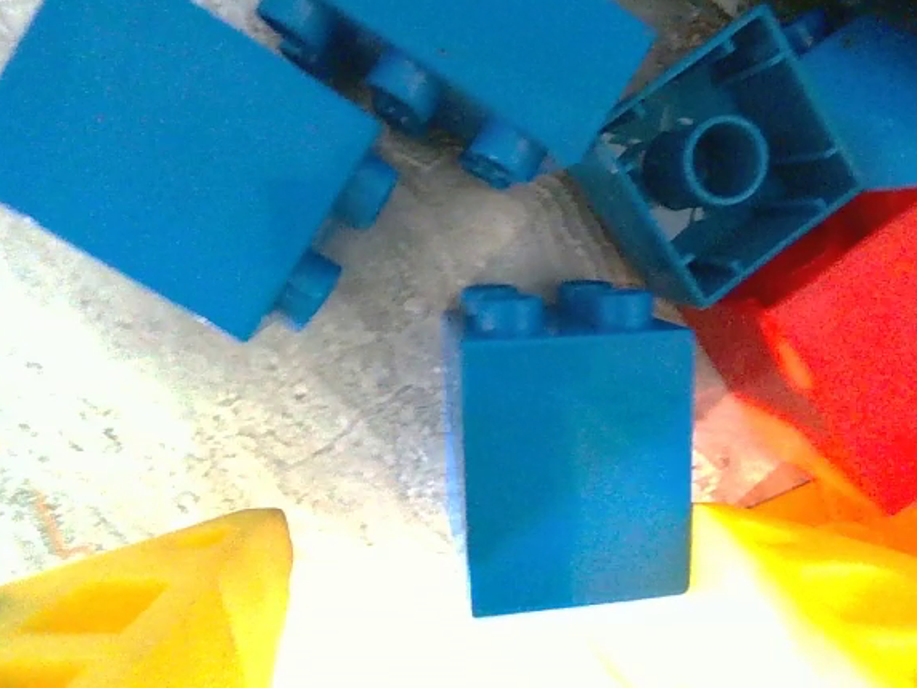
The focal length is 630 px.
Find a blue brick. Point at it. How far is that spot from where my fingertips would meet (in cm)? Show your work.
Where the fingertips would meet: at (482, 541), depth ≈ 9.3 cm
Blue brick: at (570, 450), depth ≈ 8.6 cm
Ahead = object depth − fingertip depth = 8.6 − 9.3 = -0.7 cm
Right of the fingertips ≈ 1.2 cm
Down from the fingertips ≈ -1.5 cm
Distance = √(ahead² + right² + down²) = √((-0.7)² + 1.2² + (-1.5)²) = 2.0 cm
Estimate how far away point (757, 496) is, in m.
0.124
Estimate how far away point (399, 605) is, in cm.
11.6
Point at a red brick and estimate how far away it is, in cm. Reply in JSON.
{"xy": [866, 352], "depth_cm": 8.9}
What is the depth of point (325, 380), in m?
0.110
